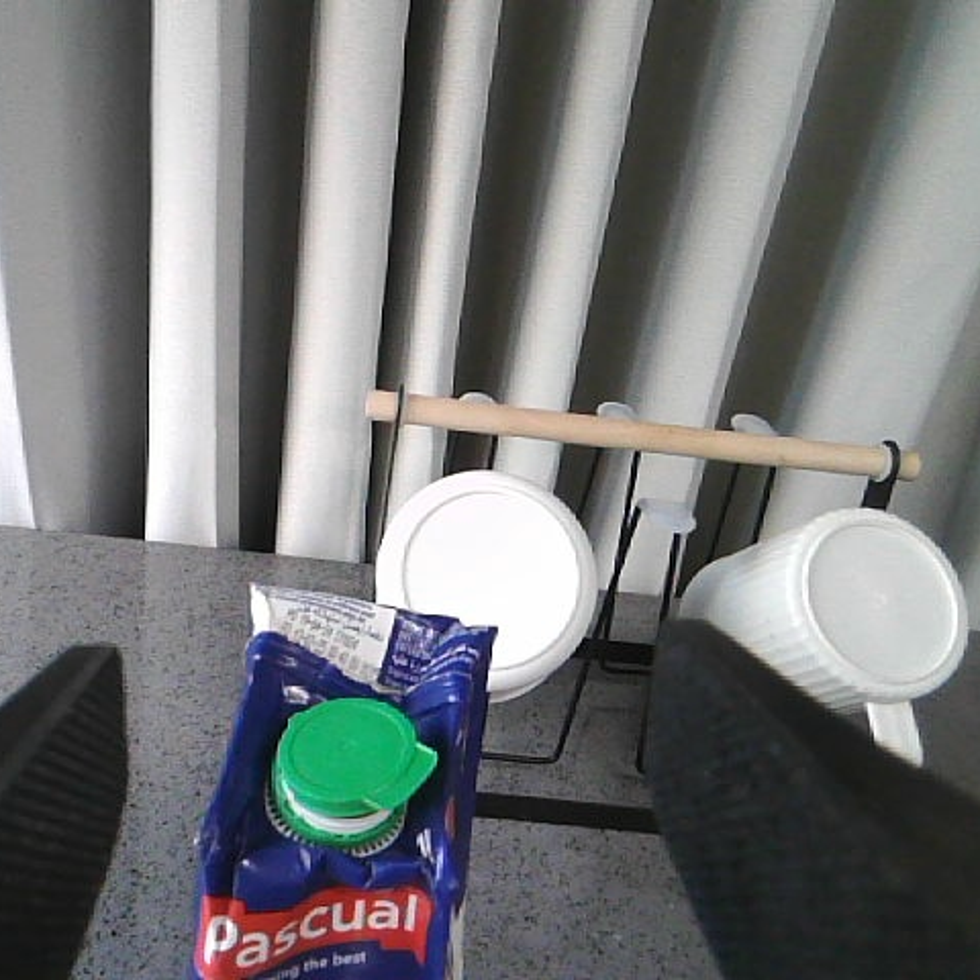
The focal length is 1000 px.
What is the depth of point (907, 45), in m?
0.515
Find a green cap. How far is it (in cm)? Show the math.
Pixel: (354, 760)
Opposite edges: (274, 770), (431, 770)
Size in the image = 431 − 274 = 157 px
Actual size ≈ 3.4 cm
Depth = focal length × actual size ÷ size in the image = 1000 × 3.4 ÷ 157 = 21.7 cm
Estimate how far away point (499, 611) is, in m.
0.390
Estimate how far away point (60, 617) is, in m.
0.566
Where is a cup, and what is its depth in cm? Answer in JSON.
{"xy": [848, 601], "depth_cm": 38.8}
